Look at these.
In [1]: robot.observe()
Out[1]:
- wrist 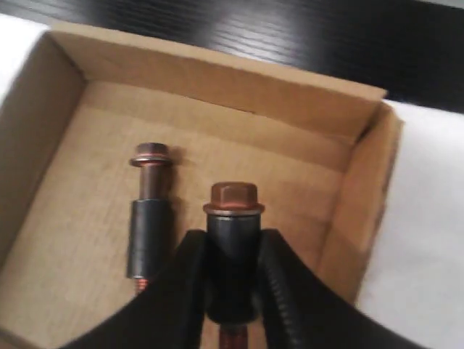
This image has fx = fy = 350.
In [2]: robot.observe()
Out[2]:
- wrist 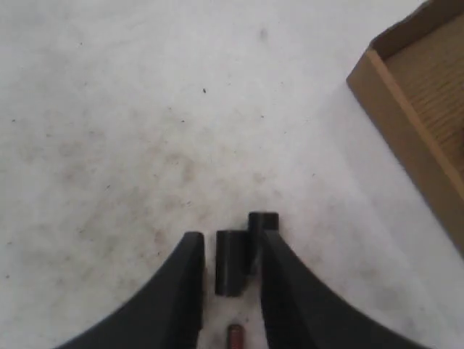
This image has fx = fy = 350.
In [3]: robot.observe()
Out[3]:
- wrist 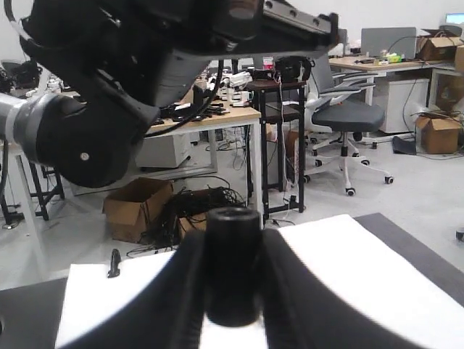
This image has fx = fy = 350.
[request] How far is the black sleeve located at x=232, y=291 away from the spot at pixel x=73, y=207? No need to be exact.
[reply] About 2742 millimeters.
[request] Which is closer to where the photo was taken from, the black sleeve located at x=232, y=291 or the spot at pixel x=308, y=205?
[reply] The black sleeve located at x=232, y=291.
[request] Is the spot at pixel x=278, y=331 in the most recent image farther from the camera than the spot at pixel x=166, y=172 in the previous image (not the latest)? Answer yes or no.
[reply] No.
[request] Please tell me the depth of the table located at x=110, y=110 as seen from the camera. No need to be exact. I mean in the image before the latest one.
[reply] About 223 millimeters.
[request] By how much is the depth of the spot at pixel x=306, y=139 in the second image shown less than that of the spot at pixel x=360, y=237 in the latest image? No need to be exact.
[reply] 511 millimeters.
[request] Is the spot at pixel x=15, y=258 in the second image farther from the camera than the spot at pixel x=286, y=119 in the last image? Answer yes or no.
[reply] No.
